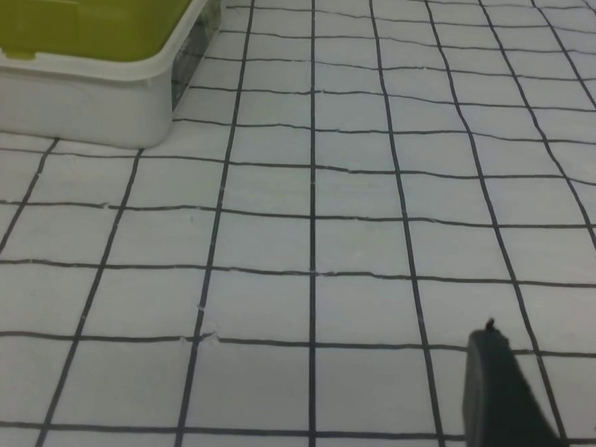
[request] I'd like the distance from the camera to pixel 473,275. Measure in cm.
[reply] Pixel 473,275 sits about 31.2 centimetres away.
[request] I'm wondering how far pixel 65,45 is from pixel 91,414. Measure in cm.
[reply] Best guess: 20.0 centimetres.
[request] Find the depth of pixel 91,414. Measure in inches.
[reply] Maybe 10.0 inches.
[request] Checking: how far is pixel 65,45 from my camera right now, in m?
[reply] Close to 0.341 metres.
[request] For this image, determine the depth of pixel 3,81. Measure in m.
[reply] Somewhere near 0.370 metres.
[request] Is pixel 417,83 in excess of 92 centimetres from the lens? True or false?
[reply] false
